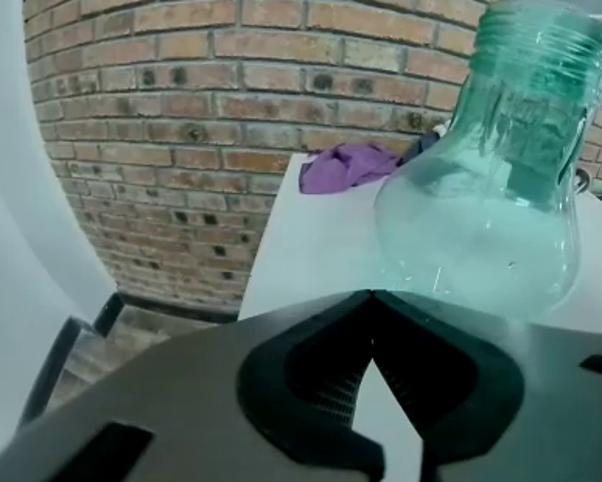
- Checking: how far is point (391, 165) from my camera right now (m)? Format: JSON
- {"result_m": 0.394}
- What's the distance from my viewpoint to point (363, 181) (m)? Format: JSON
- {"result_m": 0.369}
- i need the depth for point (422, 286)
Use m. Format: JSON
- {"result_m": 0.230}
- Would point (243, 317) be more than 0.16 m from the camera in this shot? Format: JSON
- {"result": true}
